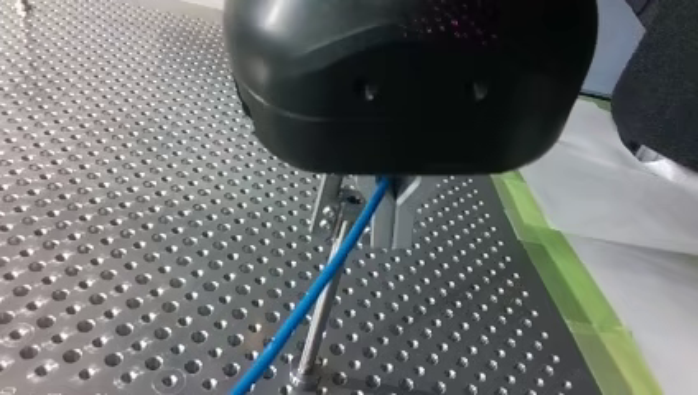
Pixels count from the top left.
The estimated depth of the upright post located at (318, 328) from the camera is 25.4 centimetres.
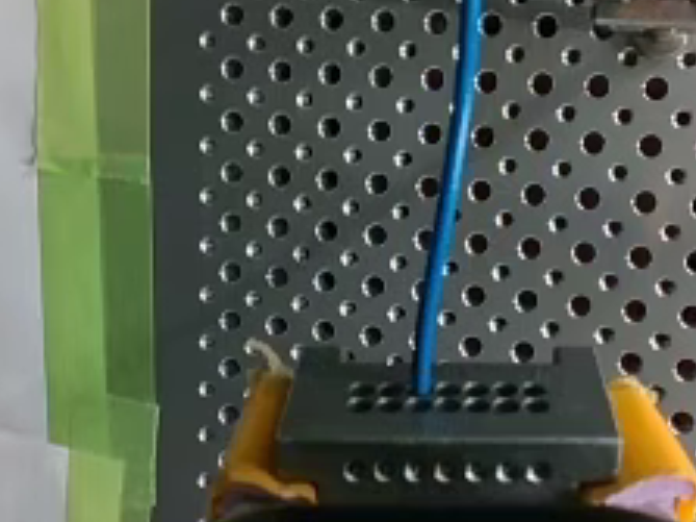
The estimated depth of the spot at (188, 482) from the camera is 40.6 centimetres.
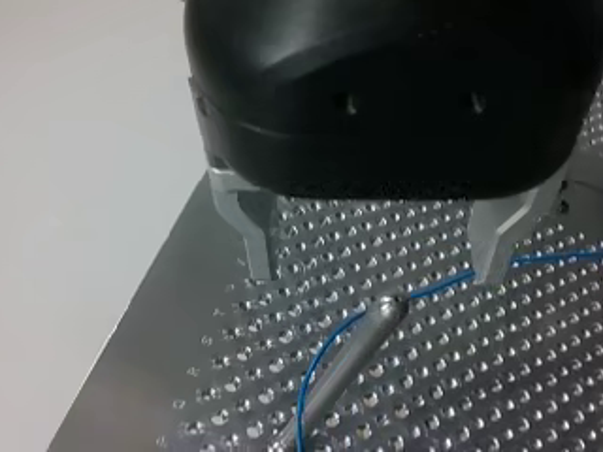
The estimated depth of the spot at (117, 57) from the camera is 46.3 centimetres.
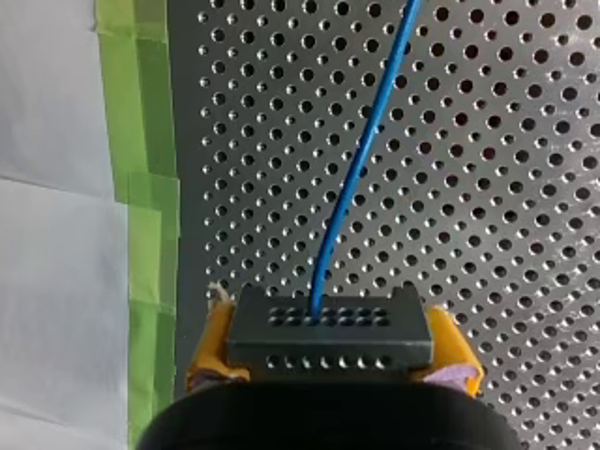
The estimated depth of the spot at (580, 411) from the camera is 40.3 centimetres.
